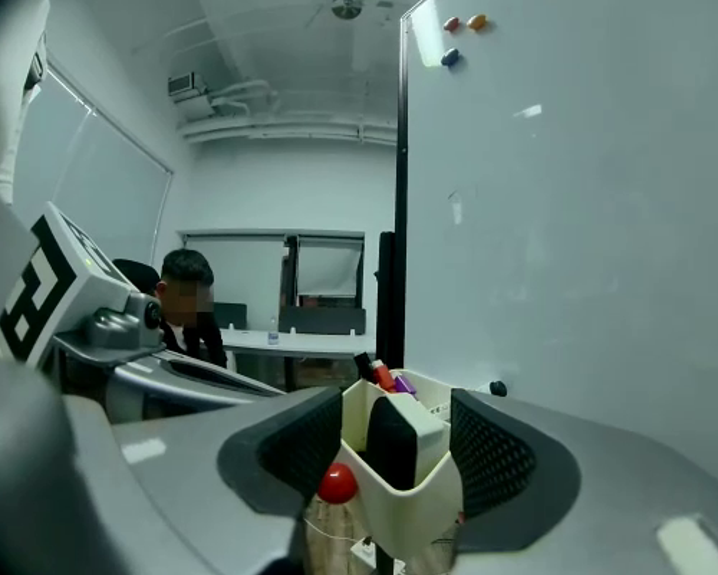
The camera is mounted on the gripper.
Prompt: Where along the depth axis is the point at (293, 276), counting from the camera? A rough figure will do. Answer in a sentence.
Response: In this image, the depth of the point at (293, 276) is roughly 232 centimeters.

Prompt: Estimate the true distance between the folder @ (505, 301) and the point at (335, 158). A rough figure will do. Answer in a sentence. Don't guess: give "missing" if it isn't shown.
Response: missing

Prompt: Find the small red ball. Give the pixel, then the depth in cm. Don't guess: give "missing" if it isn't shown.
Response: (336, 482), 12 centimeters

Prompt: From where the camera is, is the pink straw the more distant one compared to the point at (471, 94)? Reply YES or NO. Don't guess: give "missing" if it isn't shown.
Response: missing

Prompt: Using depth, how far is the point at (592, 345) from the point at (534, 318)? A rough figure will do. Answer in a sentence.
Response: Going straight from the point at (592, 345) to the point at (534, 318) covers 4 centimeters.

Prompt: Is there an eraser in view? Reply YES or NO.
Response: YES.

